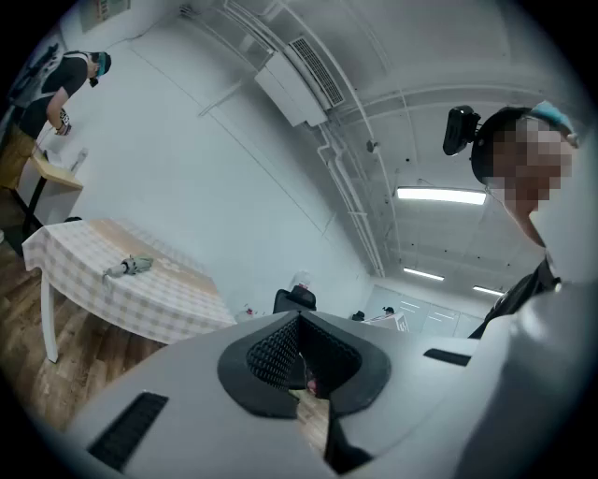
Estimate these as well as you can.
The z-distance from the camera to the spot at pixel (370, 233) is 2.78 meters.
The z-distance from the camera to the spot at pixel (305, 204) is 2.26 meters.
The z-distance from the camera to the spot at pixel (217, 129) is 1.23 meters.
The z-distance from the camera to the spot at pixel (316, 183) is 2.37 meters.
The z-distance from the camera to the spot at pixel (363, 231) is 2.87 meters.
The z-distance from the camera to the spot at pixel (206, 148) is 1.21 meters.
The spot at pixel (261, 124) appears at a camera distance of 1.56 meters.
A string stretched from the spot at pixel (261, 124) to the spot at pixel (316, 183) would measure 1.28 meters.
